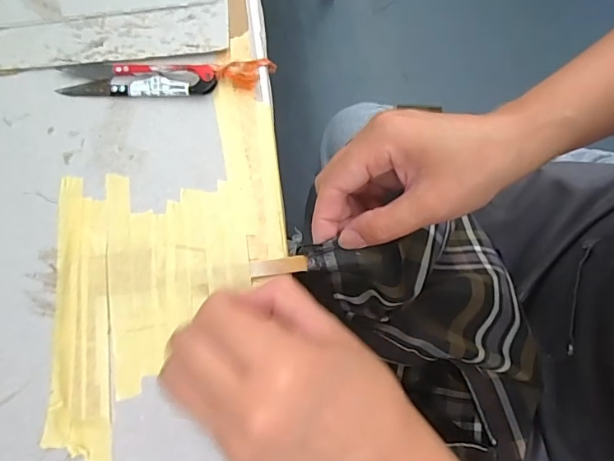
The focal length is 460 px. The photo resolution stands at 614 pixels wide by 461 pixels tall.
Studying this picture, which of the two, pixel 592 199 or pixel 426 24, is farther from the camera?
pixel 426 24

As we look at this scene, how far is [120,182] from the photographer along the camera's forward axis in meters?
0.288

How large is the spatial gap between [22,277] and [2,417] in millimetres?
77

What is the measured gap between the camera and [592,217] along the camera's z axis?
16.12 inches

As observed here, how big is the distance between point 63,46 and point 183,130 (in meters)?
0.110

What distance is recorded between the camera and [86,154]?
0.294m

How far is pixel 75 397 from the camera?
24.9 centimetres

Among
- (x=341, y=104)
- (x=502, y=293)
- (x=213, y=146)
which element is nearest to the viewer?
(x=213, y=146)

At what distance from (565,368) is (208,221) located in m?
0.298

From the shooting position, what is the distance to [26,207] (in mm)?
285

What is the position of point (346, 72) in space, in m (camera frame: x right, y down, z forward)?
(0.103, -0.409, 1.197)

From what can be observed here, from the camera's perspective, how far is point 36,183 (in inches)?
11.38

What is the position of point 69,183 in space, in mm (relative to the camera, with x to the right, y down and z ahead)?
(-148, -29, 288)

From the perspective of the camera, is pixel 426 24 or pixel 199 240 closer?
pixel 199 240

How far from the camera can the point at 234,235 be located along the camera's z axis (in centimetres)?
27.8

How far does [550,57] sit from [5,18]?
4.114ft

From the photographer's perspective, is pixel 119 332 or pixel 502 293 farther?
pixel 502 293

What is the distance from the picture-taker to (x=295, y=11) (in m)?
1.180

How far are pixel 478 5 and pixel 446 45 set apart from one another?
0.446ft

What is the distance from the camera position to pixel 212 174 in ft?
0.945

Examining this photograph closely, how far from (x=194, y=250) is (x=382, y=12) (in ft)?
3.778

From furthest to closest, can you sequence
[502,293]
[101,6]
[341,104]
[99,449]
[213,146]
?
1. [341,104]
2. [502,293]
3. [101,6]
4. [213,146]
5. [99,449]

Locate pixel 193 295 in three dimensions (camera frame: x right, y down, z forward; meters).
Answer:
(-0.065, 0.038, 0.265)
